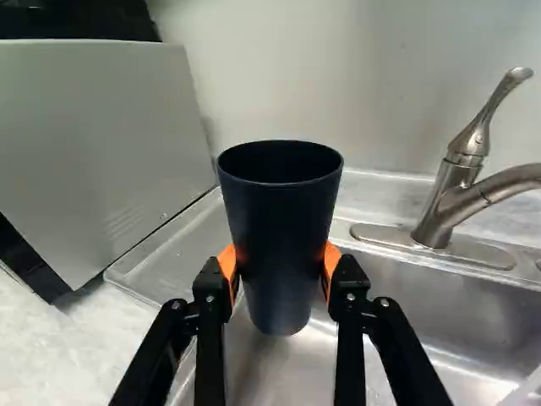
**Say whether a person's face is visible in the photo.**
No, no face is visible.

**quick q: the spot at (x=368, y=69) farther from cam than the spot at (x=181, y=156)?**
no

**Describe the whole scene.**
A gripper with black arms and orange pads holds a dark, tapered cup over a stainless steel sink. A brushed metal faucet stands on the right, and a large grey panel-like object leans at an angle on the left beside a pale countertop. A plain, light-coloured wall is behind them.

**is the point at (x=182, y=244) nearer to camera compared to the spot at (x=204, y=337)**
no

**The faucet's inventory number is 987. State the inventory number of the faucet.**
987

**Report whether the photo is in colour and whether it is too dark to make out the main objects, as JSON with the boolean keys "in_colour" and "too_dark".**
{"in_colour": true, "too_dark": false}

